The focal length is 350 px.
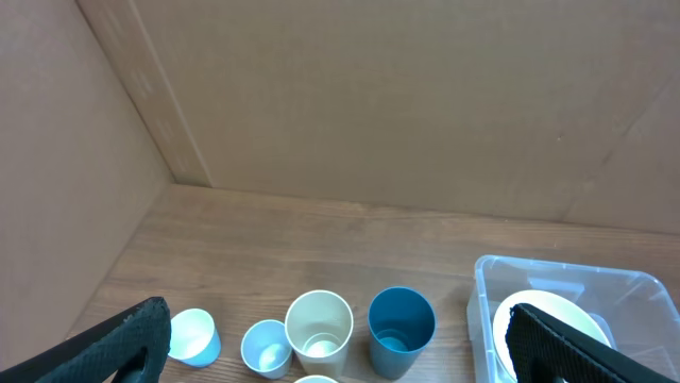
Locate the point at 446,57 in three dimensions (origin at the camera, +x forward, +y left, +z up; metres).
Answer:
(0.534, -0.162, 0.209)

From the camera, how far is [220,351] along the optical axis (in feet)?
1.949

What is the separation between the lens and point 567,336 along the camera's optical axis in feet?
0.237

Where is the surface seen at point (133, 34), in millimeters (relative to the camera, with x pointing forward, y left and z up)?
(586, 358, 271)

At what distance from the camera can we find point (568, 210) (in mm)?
737

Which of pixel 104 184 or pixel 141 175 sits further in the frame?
pixel 141 175

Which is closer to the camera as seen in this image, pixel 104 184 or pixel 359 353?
pixel 359 353

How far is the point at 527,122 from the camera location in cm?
59.7

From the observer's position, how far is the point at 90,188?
63.7 centimetres

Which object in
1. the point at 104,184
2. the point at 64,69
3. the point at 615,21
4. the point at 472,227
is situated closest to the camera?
the point at 615,21

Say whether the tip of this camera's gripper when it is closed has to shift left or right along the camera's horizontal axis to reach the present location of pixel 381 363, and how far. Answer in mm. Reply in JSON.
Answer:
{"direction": "right", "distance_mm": 60}

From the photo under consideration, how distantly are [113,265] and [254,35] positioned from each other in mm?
549

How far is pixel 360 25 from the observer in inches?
20.31

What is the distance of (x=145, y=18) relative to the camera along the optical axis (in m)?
0.561

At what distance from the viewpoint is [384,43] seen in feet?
1.742

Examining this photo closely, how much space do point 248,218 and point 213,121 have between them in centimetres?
22.8

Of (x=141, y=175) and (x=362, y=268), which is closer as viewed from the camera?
(x=362, y=268)

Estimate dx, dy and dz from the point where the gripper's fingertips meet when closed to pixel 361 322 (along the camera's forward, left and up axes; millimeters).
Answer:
(530, -36, -202)

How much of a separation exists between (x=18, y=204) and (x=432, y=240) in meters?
0.724

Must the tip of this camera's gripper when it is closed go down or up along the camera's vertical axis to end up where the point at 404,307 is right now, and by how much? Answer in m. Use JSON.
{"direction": "down", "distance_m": 0.140}

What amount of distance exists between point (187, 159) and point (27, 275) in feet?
1.179

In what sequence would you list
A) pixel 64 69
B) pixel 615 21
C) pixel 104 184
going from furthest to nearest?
1. pixel 104 184
2. pixel 64 69
3. pixel 615 21

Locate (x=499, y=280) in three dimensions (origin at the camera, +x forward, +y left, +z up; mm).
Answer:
(561, -258, -143)

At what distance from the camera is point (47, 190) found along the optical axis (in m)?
0.554

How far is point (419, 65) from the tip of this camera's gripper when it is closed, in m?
0.526

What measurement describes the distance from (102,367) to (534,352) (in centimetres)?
9.6

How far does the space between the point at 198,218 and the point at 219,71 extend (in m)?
0.346
